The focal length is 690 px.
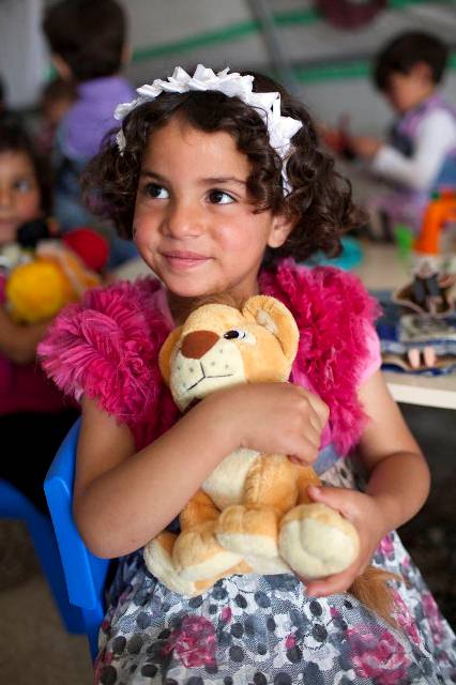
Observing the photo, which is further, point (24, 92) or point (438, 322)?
point (24, 92)

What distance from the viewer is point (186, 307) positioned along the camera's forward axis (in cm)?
85

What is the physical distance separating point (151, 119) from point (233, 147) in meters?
0.10

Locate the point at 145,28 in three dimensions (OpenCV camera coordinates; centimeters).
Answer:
(-39, -149, 327)

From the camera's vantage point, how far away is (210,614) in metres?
0.74

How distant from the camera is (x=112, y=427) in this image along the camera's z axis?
2.52 feet

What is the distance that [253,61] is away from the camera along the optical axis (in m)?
3.20

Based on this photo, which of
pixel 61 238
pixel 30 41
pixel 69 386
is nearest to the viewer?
pixel 69 386

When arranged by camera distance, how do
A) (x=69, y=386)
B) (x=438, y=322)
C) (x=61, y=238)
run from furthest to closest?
(x=61, y=238) → (x=438, y=322) → (x=69, y=386)

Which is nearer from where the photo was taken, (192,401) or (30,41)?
(192,401)

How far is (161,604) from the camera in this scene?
75cm

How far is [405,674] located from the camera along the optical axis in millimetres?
694

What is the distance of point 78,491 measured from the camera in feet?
2.36

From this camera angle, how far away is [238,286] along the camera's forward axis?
0.86m

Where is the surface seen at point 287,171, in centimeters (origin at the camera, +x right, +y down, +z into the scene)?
(7, -21, 85)

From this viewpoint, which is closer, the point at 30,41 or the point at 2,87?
the point at 2,87

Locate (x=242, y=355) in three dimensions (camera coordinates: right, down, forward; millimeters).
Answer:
(14, 13, 647)

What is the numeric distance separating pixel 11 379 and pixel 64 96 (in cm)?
186

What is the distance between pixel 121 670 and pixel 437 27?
2.72 m

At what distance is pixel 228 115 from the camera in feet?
2.48

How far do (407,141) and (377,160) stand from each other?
0.16 m

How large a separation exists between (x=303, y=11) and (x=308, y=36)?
105mm

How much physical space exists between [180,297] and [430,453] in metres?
0.94
